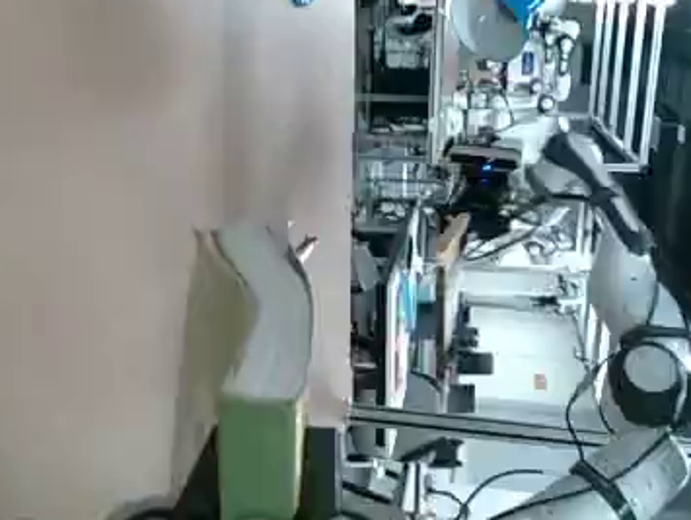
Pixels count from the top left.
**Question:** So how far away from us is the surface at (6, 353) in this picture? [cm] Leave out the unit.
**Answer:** 44.6

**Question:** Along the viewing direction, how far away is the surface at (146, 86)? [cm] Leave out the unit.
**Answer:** 61.1

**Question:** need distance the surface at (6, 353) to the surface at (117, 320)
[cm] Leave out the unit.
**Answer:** 14.8

